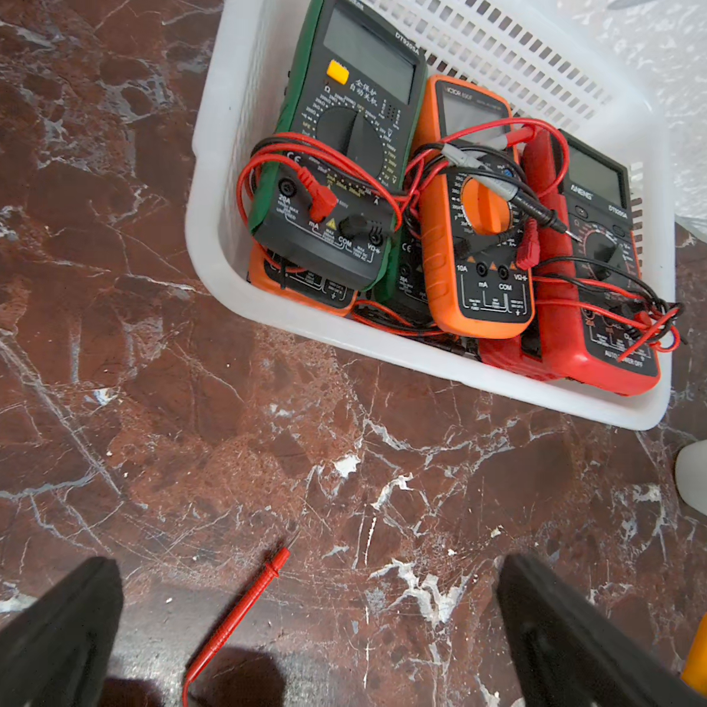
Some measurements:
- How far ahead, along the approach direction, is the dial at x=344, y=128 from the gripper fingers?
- 7.5 inches more.
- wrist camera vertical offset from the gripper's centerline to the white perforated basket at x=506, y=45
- 5.8 inches up relative to the gripper axis.
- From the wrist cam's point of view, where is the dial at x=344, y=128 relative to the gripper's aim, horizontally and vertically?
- About 0.8 inches to the right and 3.6 inches up.
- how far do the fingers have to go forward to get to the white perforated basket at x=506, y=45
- Something like 11.9 inches.
